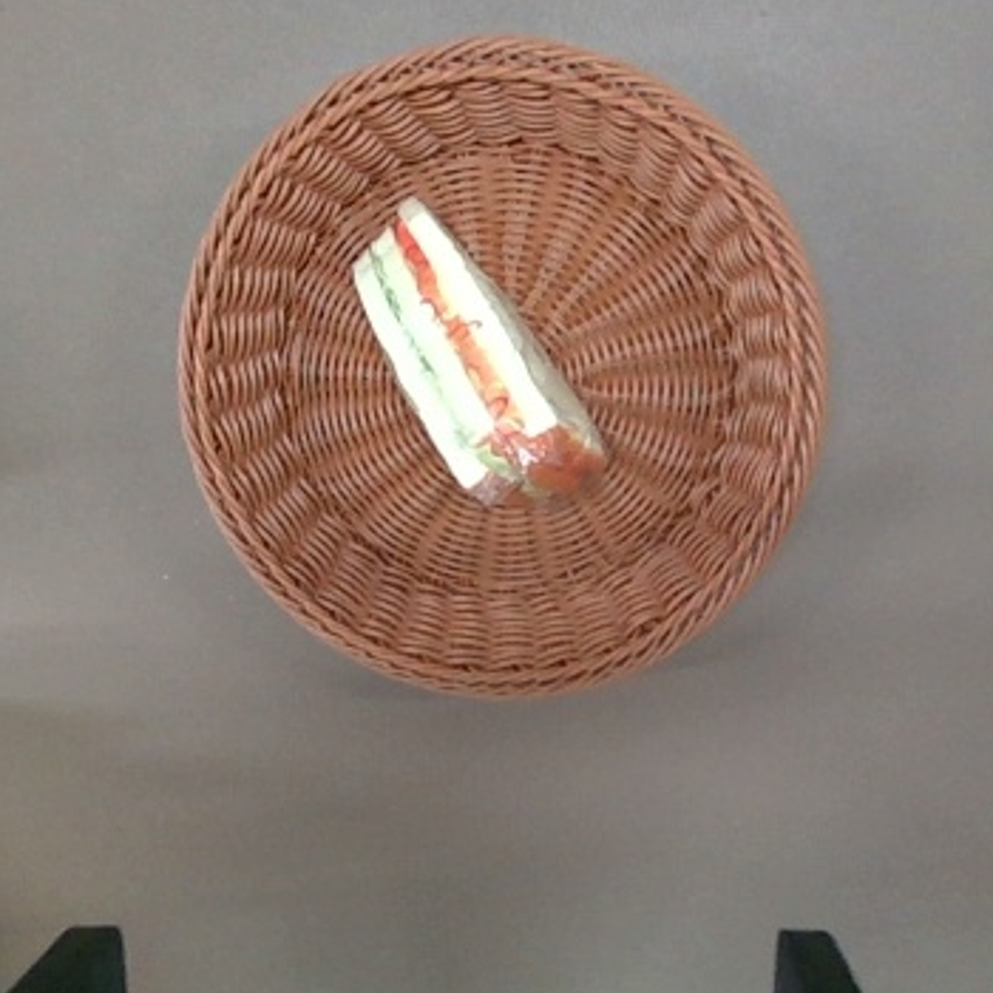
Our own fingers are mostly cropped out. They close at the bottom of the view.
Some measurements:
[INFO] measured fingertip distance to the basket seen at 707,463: 403 mm
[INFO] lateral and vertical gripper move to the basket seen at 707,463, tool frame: right 96 mm, up 52 mm
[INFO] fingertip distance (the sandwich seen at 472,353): 319 mm
